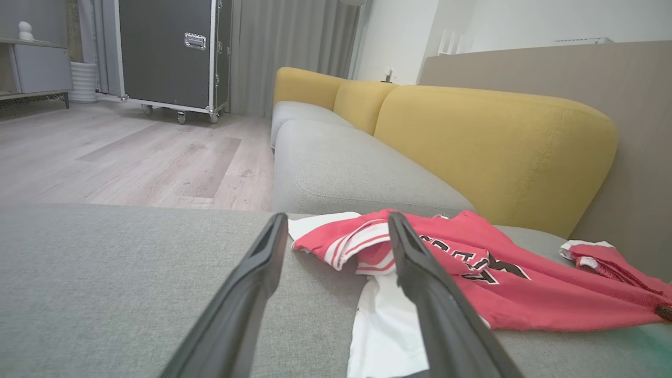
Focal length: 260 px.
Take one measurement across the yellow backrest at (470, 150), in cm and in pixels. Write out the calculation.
Actual size ≈ 111.1 cm
Endpoints: (374, 132), (605, 176)
Size in pixels = √((605 - 374)² + (176 - 132)²) = 235 px
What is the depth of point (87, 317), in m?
0.182
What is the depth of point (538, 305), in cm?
27.5
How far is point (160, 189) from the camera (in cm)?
114.1
